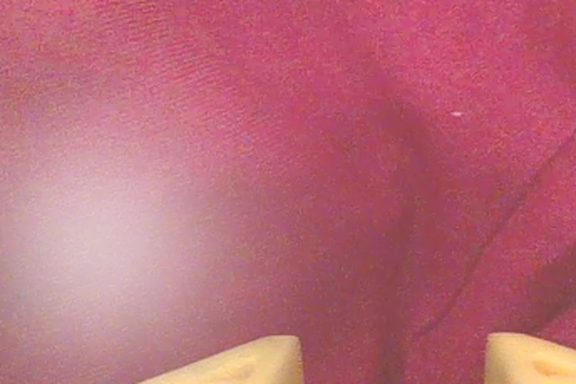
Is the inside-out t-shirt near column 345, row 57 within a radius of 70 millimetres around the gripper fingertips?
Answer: yes
